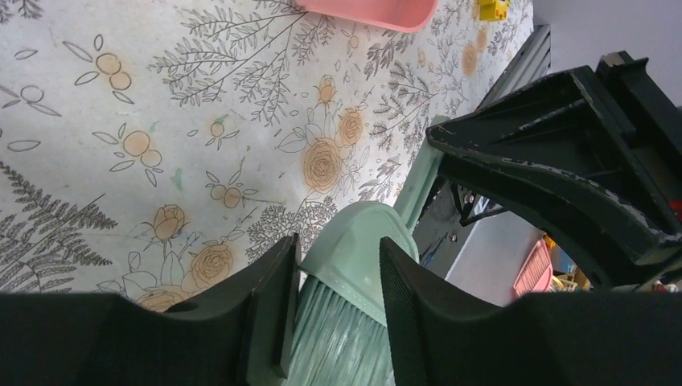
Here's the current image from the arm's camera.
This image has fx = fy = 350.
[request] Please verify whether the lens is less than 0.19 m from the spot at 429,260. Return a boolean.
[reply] false
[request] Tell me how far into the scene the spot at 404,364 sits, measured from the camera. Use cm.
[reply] 8.3 cm
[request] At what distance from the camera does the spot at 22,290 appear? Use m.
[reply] 0.146 m
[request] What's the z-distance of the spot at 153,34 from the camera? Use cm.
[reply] 16.5 cm
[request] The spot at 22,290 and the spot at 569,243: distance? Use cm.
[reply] 26.1 cm
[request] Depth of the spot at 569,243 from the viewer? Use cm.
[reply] 18.3 cm
